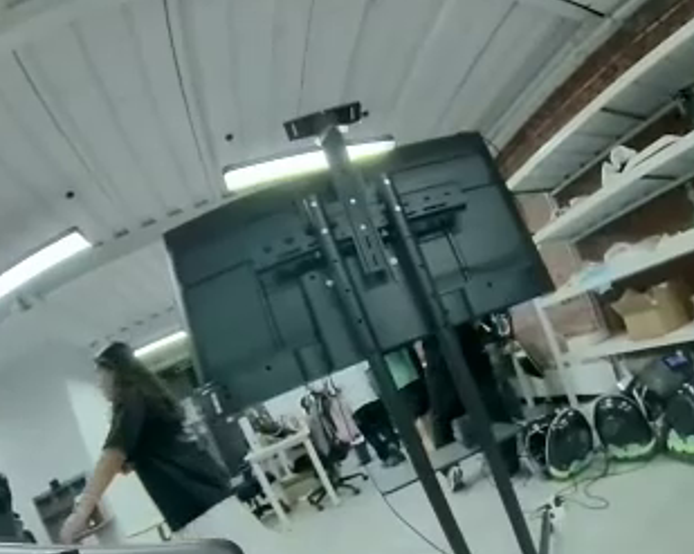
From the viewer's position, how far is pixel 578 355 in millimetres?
1841

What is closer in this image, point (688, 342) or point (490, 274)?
point (490, 274)

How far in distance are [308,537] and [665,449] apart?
100.28 inches

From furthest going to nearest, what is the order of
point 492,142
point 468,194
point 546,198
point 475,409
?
point 492,142 → point 546,198 → point 468,194 → point 475,409

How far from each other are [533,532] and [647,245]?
5.157 ft

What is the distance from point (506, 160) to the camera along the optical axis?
9.864ft

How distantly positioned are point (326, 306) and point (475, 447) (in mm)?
621

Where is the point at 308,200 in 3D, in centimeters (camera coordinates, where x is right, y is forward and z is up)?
(-11.1, 104.1, 21.8)

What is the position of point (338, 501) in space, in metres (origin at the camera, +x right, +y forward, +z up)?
(-0.180, 2.637, -1.950)

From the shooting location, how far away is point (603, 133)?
173.5 centimetres

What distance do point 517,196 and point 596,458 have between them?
6.494ft

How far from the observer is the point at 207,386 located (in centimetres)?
103.0

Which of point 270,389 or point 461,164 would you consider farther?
point 461,164

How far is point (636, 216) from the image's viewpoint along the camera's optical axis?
1.832 m

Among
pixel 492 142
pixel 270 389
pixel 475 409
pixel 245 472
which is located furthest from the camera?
pixel 245 472

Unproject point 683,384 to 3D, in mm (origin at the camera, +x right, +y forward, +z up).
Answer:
(1486, 991, -375)

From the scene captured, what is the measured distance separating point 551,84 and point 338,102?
1552 mm

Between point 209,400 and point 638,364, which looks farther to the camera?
point 638,364

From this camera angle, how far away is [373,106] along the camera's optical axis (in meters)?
2.684

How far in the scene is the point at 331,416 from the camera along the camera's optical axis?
307.5 centimetres

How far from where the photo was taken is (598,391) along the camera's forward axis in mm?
2255

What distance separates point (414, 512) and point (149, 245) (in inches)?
117.38

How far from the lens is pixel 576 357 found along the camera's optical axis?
186.0cm
